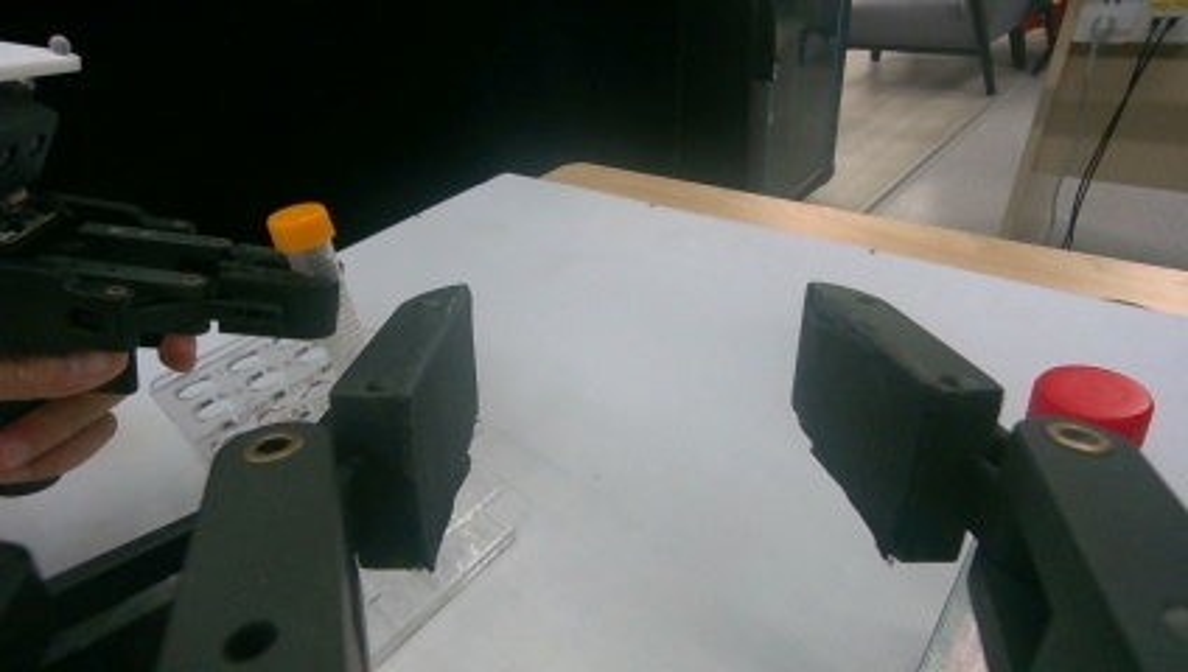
If you spun the picture half a turn, which of the orange cap near (x=298, y=222) or the red cap near (x=1091, y=396) would sit higher in the frame?
=> the red cap
When painting this scene from back to front, would the orange cap near (x=298, y=222) be painted before the red cap near (x=1091, y=396)?
=> yes
Suppose the picture is mirrored left-to-right. Is the red cap near (x=1091, y=396) then to the right or left of the orange cap near (x=298, y=222)?
=> left
If the image were displayed upside down on a monitor, which of the orange cap near (x=298, y=222) or the red cap near (x=1091, y=396) would a viewer see further down the screen?
=> the orange cap
Suppose the orange cap near (x=298, y=222) and the red cap near (x=1091, y=396) switched positions. On which side of the red cap near (x=1091, y=396) would the orange cap near (x=298, y=222) then be, right or left?
=> right
If the camera focused exactly on the red cap near (x=1091, y=396), would the orange cap near (x=298, y=222) be blurred because it lies in front of the focus or behind the focus?
=> behind the focus
